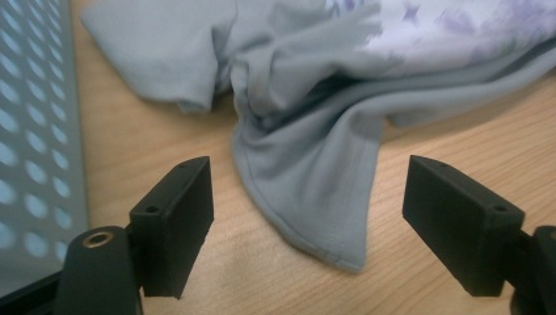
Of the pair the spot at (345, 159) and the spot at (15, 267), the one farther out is the spot at (345, 159).
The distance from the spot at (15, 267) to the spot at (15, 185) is 30 millimetres.
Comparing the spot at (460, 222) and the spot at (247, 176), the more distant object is the spot at (247, 176).
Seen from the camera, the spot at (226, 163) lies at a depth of 163 millimetres.
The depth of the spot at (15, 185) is 103 millimetres.
